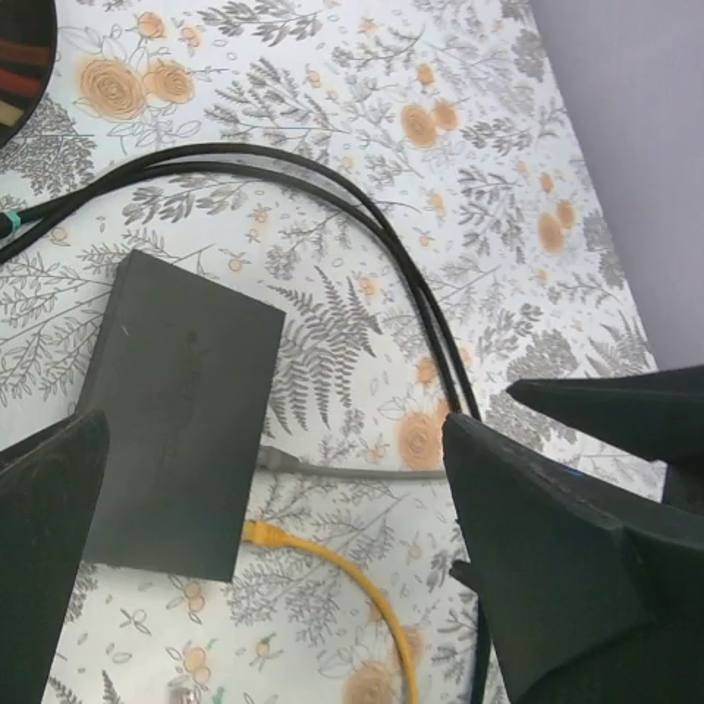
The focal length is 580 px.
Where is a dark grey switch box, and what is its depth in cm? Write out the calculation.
Location: (181, 373)
Edge pixels: (140, 566), (198, 276)
Size in the image = sqrt((198 - 140)**2 + (566 - 276)**2) = 296 px
True size ~ 15.6 cm
Depth = focal length * true size / size in the image = 580 * 15.6 / 296 = 30.6 cm
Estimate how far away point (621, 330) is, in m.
0.602
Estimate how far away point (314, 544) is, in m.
0.355
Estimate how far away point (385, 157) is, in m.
0.457
